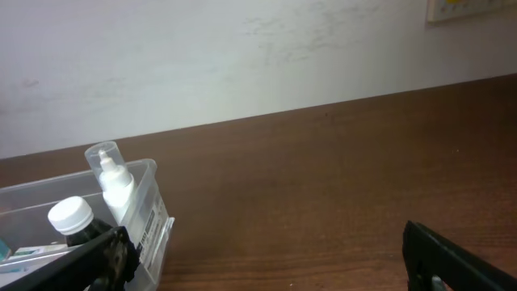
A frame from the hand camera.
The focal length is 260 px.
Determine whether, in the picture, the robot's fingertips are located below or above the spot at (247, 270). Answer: The robot's fingertips appear above the spot at (247, 270) in the picture.
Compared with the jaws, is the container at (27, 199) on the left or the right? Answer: The side of the gripper that the container at (27, 199) is on is the left.
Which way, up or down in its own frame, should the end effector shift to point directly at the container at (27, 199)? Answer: In the gripper's frame, the vertical direction toward the container at (27, 199) is down.
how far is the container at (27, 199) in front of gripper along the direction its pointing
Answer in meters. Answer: In the gripper's forward direction, the gap from the tips to the container at (27, 199) measures 0.197 meters.
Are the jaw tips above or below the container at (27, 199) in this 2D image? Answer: In the 2D image, the jaw tips are below the container at (27, 199).
